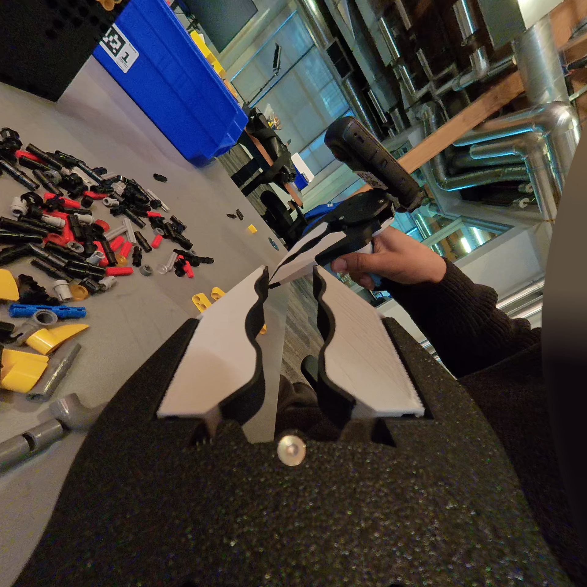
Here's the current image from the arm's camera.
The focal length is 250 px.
Work out how far the black crate located at (41, 41) is from the camera's viewpoint. Answer in a sentence.
The camera is 16 centimeters from the black crate located at (41, 41).
The blue bin located at (168, 79) is how far from the camera? Tell me briefly.
Around 31 centimeters.
Give the depth of the dark sleeve located at (470, 321) relative to the camera. Answer in a sentence.
The camera is 29 centimeters from the dark sleeve located at (470, 321).
how far is the dark sleeve located at (470, 321) from the blue bin located at (168, 79) in real life
Tell me briefly.
Somewhere around 48 centimeters.
the depth at the spot at pixel (522, 288)? Tell me briefly.
Depth: 258 centimeters.
How far is the black crate located at (41, 41) away from the spot at pixel (268, 144)? Tell me briefly.
Somewhere around 149 centimeters.
Work out which of the spot at pixel (11, 461) and the spot at pixel (362, 46) is closer to the camera. Tell me briefly.
Should be the spot at pixel (11, 461).
